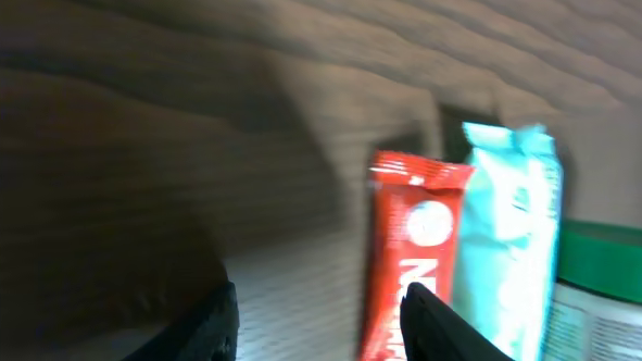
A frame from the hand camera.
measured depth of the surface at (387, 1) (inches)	4.5
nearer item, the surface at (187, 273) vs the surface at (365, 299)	surface at (187, 273)
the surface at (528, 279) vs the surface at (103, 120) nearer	surface at (103, 120)
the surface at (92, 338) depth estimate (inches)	3.1
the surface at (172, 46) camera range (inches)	3.2
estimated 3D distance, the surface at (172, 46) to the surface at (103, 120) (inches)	0.9
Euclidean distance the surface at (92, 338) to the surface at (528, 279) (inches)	5.7
